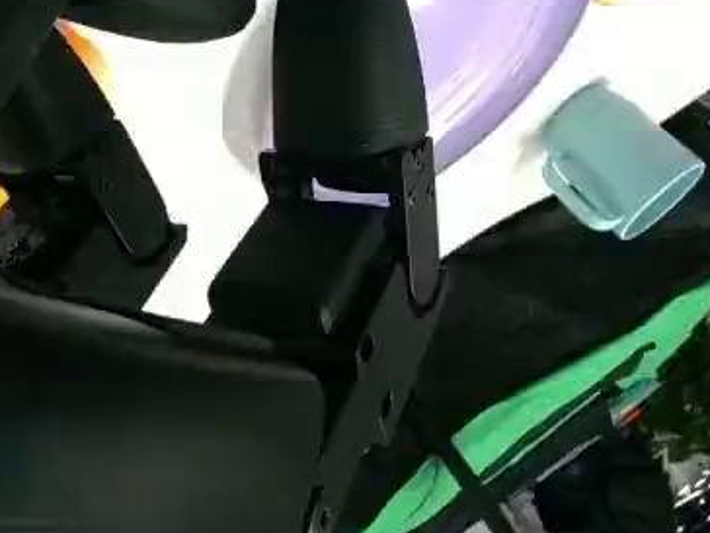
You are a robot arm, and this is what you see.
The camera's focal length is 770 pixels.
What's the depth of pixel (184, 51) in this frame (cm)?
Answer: Approximately 27.5 cm.
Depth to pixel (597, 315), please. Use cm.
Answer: Approximately 103.0 cm.
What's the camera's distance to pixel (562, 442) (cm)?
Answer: Approximately 145.1 cm.
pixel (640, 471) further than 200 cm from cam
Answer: Yes.
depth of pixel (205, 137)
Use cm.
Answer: Approximately 32.6 cm.
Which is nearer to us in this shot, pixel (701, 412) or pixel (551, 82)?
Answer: Pixel (551, 82).
